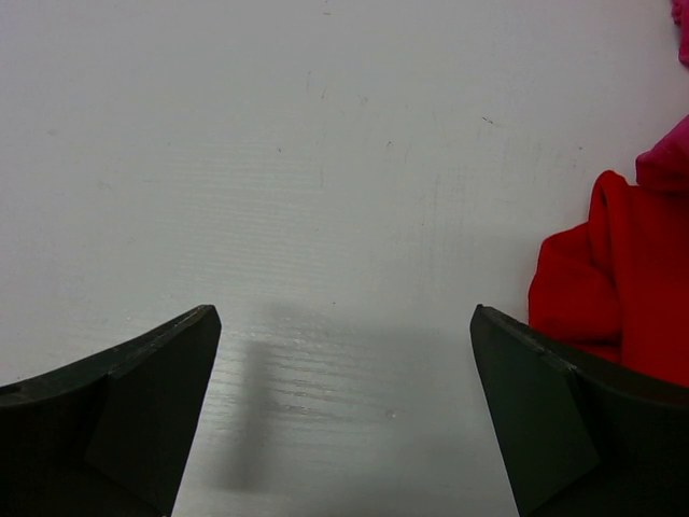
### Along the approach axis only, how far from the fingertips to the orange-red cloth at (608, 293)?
1.2cm from the fingertips.

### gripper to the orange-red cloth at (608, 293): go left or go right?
Hmm, right.

